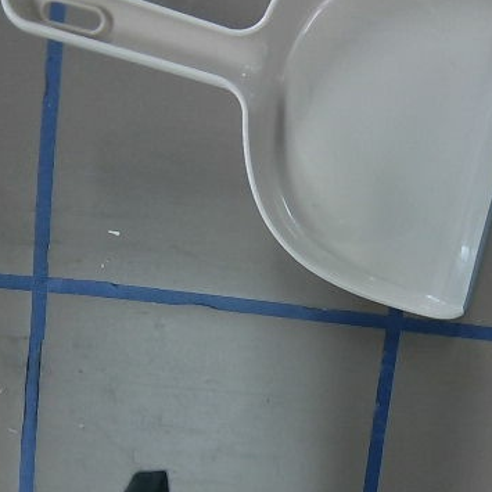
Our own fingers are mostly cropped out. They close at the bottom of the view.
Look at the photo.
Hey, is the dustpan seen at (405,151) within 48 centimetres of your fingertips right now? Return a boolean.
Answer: true
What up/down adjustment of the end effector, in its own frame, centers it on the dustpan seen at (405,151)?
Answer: 8.8 centimetres up
